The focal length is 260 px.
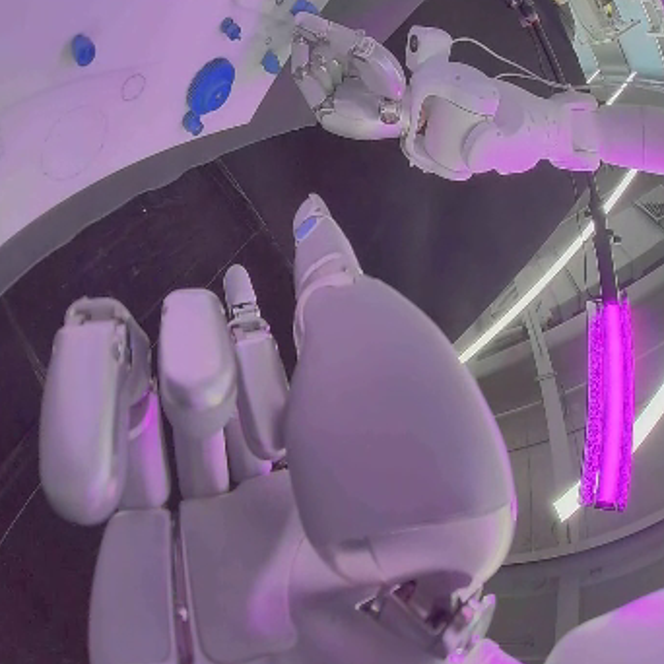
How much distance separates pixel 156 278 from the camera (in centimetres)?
65.5

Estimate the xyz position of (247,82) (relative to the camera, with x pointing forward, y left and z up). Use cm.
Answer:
(27.7, 11.2, 27.1)

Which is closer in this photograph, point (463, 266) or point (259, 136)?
point (259, 136)

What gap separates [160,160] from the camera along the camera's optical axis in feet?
0.83

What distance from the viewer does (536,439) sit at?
7.069ft

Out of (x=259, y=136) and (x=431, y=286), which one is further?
(x=431, y=286)

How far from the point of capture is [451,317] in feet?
3.98

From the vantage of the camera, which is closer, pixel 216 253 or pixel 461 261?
pixel 216 253

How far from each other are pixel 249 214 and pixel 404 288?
2.347 ft

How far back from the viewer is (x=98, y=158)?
15.6cm

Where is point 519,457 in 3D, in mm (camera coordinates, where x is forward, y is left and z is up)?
(2253, -1974, -1074)

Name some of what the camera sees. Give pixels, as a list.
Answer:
- board (92, 80)

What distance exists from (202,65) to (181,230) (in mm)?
650

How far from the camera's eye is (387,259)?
3.597 feet

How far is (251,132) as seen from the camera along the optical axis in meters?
0.42

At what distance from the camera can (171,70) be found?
159 millimetres

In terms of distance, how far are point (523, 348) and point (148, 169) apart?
3397 mm

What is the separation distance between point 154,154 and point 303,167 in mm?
774
